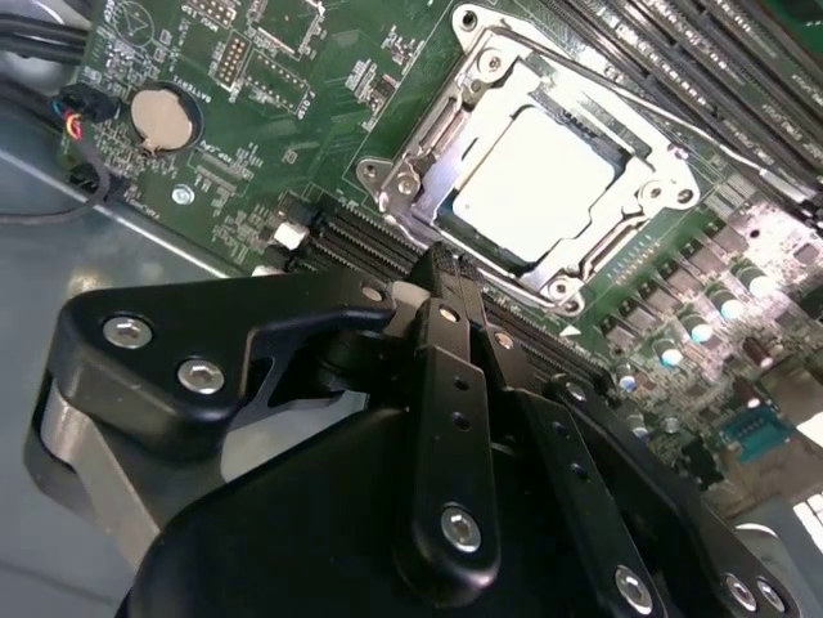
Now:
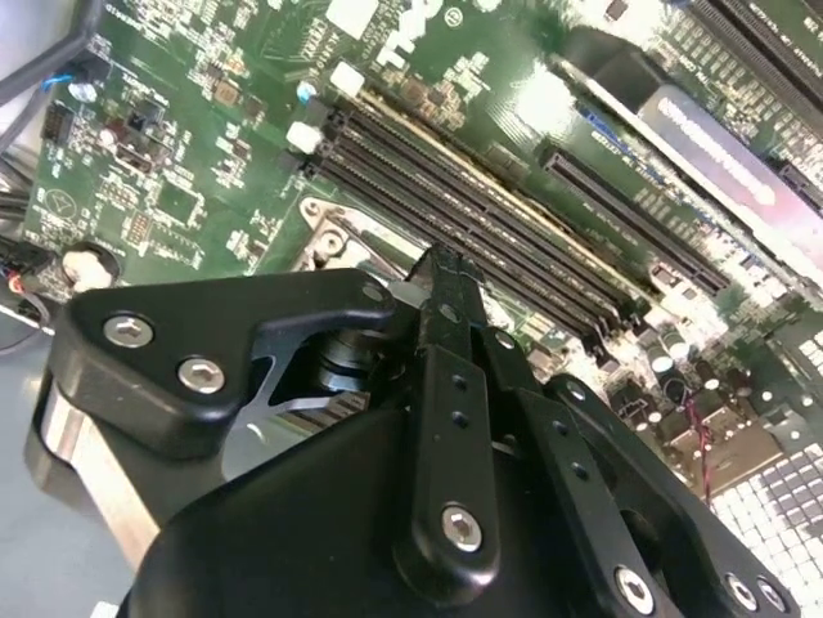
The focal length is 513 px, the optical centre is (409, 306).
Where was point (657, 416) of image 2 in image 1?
out of view
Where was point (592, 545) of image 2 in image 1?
on the gripper
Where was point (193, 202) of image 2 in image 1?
[310, 16]
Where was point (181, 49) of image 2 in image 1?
out of view
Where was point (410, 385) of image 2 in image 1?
on the gripper
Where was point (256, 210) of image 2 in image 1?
[392, 27]
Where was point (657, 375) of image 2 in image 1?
out of view
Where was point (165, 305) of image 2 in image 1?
on the gripper
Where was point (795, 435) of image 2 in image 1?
out of view
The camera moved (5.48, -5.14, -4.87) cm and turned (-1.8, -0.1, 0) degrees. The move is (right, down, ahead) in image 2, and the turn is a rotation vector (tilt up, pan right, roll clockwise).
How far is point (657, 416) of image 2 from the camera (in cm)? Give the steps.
Same point in image 1: out of view, so can't triangulate
Estimated depth ≈ 23.2 cm
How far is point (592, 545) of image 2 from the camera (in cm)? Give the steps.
Same point in image 1: it moves with the camera, so can't triangulate
Estimated depth ≈ 6.7 cm
